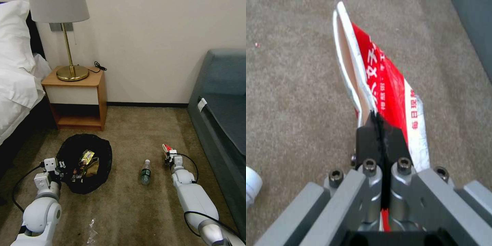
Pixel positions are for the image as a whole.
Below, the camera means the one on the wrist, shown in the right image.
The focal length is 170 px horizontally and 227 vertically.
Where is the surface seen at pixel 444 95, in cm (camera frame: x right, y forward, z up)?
(16.1, 36.3, 4.4)

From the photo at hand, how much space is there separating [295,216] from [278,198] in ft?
0.56

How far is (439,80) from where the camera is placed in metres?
0.38

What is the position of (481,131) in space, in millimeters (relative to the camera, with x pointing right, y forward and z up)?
(219, 332, -12)

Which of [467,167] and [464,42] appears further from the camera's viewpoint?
[464,42]

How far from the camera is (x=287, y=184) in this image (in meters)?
0.21

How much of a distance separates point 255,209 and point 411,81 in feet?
1.05

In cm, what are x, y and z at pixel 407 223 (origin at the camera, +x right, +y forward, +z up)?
(2.2, 9.6, -4.3)

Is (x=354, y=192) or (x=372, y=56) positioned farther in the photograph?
(x=372, y=56)

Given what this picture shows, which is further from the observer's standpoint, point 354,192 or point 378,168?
point 378,168

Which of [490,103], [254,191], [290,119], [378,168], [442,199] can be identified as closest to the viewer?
[442,199]

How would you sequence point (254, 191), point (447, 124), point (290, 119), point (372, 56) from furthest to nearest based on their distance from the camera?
point (447, 124)
point (290, 119)
point (254, 191)
point (372, 56)

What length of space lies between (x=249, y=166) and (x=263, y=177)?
0.072 feet

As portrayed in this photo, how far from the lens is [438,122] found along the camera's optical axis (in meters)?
0.32

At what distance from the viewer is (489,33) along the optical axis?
0.43 metres

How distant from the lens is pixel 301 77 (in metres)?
0.31

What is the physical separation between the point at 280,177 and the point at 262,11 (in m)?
0.34

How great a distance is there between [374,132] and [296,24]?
365mm

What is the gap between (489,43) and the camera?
16.78 inches

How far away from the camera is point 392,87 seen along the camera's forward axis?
0.15 metres

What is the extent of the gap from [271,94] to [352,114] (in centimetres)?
14.1

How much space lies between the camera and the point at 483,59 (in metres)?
0.45

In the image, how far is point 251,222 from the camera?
0.18 meters
